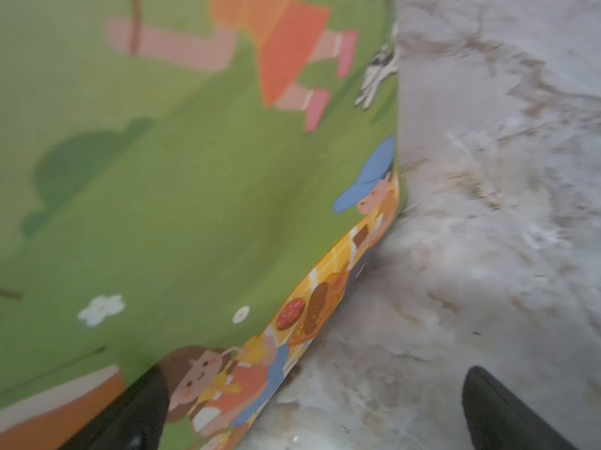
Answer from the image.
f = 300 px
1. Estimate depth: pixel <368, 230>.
134 millimeters
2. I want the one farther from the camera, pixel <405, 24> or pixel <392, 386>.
pixel <405, 24>
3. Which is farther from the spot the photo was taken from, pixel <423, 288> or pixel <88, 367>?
pixel <423, 288>
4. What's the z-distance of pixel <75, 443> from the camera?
70 millimeters
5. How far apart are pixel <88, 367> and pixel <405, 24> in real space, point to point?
301 millimeters
